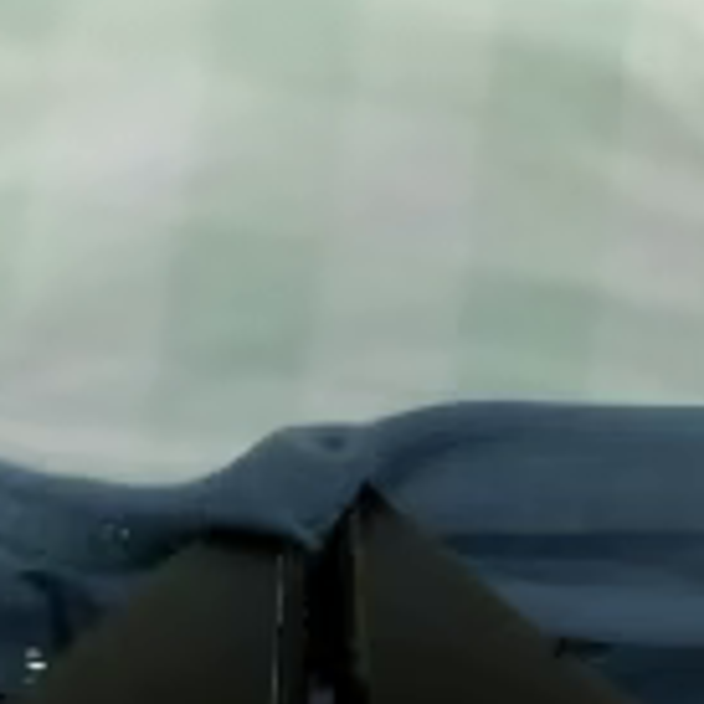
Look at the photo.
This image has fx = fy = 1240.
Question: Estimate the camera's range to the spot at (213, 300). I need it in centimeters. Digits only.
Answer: 32

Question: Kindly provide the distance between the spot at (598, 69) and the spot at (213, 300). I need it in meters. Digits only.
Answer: 0.12

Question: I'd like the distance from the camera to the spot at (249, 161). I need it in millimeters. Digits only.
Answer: 320

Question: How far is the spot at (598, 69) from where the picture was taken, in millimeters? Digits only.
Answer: 336

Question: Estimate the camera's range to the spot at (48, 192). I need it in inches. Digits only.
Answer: 12

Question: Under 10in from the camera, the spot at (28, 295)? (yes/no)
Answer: No

